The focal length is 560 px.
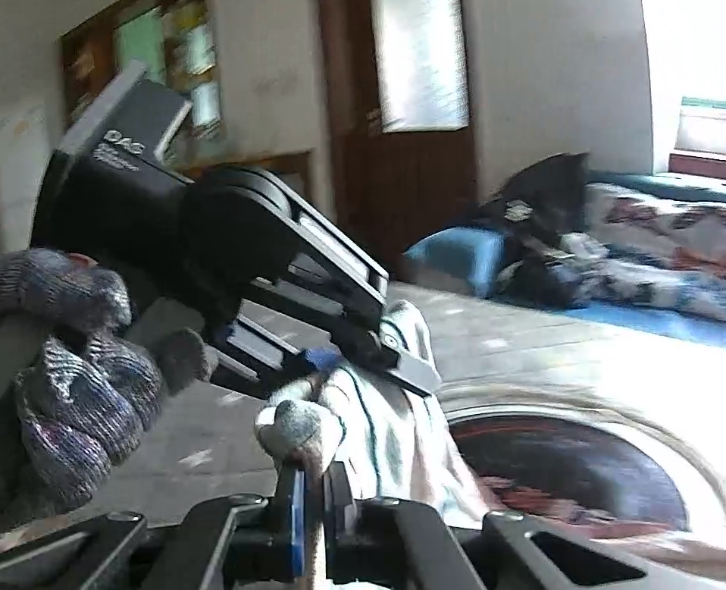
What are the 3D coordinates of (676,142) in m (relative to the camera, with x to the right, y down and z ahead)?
(1.503, -0.742, 2.324)

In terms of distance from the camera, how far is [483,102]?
231.9cm

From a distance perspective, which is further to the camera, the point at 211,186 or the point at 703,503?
the point at 703,503

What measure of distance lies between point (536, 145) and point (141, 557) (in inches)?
93.88

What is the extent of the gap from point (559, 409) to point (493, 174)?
2.07m

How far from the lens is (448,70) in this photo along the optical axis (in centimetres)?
277.5

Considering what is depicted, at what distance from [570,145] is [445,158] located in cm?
73.4

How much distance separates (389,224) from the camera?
117.62 inches

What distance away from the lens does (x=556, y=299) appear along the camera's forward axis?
1632mm

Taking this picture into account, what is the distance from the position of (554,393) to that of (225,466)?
0.29 meters

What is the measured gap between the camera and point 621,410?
44.2 cm

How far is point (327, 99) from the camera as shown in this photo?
283.9 centimetres

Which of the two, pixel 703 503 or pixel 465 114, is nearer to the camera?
pixel 703 503

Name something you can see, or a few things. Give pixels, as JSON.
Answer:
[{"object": "towel", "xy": [304, 428]}]

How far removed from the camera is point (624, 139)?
2.00 meters

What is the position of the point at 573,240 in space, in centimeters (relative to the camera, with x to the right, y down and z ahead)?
(66.8, -18.0, 169.8)

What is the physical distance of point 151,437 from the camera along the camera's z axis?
0.43 m
